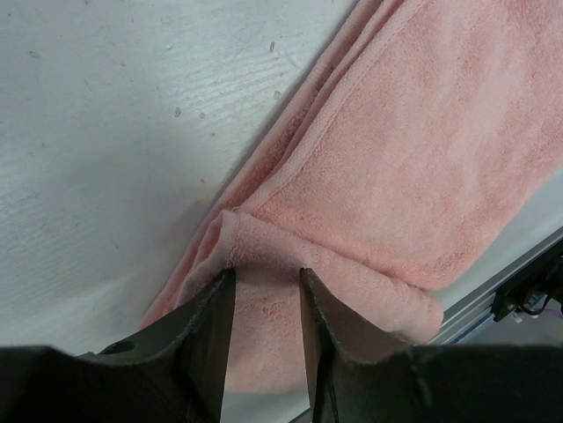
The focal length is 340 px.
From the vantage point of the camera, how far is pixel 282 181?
150mm

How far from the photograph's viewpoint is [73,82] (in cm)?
10.6

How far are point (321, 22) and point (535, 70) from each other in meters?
0.142

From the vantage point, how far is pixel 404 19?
14.3cm

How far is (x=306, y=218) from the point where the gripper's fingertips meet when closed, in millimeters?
32

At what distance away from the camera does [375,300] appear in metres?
0.195

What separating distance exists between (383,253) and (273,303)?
0.075 m

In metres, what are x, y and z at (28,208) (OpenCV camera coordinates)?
(-0.090, -0.002, 0.117)

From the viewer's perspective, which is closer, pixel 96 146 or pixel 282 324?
pixel 96 146

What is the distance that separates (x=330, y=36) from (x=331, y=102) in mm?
27

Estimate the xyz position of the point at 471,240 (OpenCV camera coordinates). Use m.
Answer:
(0.124, 0.017, 0.230)

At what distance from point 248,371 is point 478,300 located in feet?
1.108

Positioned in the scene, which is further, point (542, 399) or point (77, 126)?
point (77, 126)

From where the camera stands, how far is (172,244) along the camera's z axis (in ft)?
0.506

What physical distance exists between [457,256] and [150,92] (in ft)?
0.692

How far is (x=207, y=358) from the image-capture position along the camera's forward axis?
0.287 ft

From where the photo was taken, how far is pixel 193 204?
0.149 m

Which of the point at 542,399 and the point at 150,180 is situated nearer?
the point at 542,399

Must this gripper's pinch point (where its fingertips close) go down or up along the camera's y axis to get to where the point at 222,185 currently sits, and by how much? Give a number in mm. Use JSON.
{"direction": "up", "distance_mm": 37}

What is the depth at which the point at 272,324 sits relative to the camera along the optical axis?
16.8 centimetres

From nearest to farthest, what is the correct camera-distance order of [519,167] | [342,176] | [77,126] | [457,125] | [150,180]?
[77,126] < [150,180] < [342,176] < [457,125] < [519,167]

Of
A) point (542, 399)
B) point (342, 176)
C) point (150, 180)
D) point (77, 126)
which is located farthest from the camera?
point (342, 176)

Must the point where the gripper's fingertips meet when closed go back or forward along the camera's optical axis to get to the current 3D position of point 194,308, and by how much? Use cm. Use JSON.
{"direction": "back", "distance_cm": 5.1}

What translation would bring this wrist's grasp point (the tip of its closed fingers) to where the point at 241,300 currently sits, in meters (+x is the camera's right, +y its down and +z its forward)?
(-0.013, 0.015, 0.007)

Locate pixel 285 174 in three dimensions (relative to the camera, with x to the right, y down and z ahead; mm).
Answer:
(-1, -17, 149)

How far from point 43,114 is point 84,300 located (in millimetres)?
80

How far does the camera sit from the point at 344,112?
147mm
